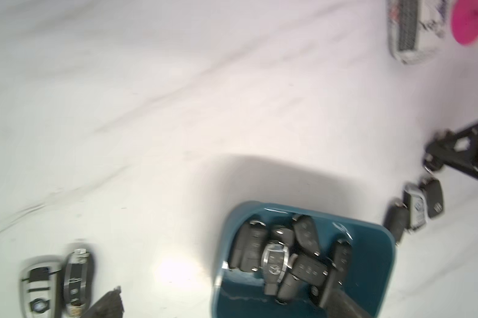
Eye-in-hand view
If the slim fob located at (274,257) and the black car key located at (431,188) traded places in a tray, with the slim fob moving to where the black car key located at (431,188) is, which way in the image would the slim fob move, right or left? Answer: right
If you cut the photo vertically between the slim fob and the black car key located at (431,188), would the black car key located at (431,188) be on the right-hand piece? Answer: yes
